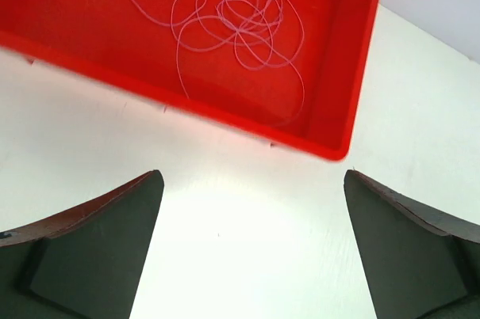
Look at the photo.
(1) does the red tray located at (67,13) fall within 20 centimetres of gripper tips
(Y/N)
Solution: N
